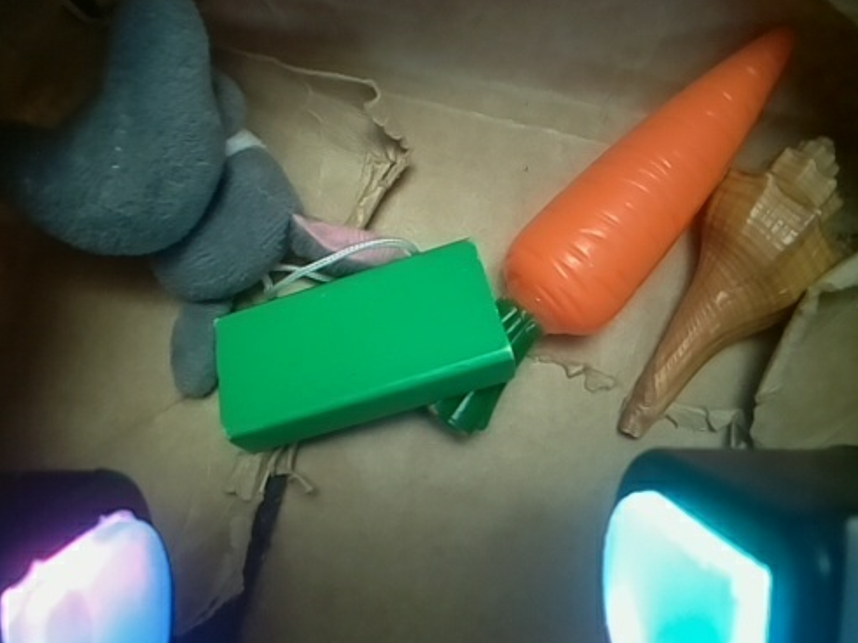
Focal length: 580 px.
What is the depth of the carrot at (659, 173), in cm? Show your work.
True span ≈ 2.3 cm
Endpoints: (624, 138), (696, 210)
Span in the image = √((696 - 624)² + (210 - 138)²) = 102 px
Depth = focal length × true span / span in the image = 580 × 2.3 / 102 = 13.1 cm
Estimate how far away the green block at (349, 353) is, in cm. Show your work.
True span ≈ 5.9 cm
Endpoints: (220, 394), (495, 307)
Span in the image = √((495 - 220)² + (394 - 307)²) = 288 px
Depth = focal length × true span / span in the image = 580 × 5.9 / 288 = 11.9 cm
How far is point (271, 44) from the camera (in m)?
0.152
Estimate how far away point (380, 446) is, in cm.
13.8
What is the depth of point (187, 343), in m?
0.134
